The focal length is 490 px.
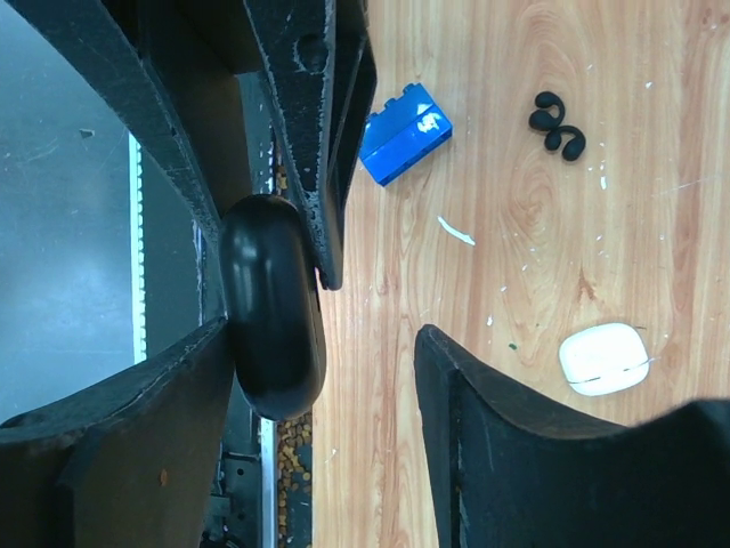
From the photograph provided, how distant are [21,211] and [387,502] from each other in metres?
0.413

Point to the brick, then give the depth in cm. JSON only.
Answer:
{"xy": [406, 133], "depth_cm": 33.8}

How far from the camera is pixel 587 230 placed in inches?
13.92

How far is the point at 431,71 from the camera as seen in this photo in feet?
1.188

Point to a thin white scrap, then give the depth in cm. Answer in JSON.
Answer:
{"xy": [455, 232], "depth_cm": 36.9}

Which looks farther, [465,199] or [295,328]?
[465,199]

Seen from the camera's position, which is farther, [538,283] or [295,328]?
[538,283]

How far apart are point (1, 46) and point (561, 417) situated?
544 millimetres

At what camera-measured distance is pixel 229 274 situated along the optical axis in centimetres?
13.3

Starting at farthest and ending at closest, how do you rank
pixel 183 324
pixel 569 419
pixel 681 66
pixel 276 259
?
pixel 183 324
pixel 681 66
pixel 276 259
pixel 569 419

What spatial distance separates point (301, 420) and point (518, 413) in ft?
1.201

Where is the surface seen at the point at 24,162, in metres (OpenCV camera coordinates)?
(-0.308, -0.101, 0.425)

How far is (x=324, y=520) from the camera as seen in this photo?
1.337ft

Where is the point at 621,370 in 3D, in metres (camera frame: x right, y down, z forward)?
(0.171, 0.065, 0.335)

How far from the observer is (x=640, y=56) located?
0.338 m

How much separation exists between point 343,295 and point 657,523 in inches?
13.80

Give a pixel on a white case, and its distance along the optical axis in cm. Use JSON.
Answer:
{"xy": [606, 357], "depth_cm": 33.8}

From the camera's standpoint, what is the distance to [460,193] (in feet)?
1.201

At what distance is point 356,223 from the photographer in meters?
0.382

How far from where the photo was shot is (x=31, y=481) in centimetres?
5.1
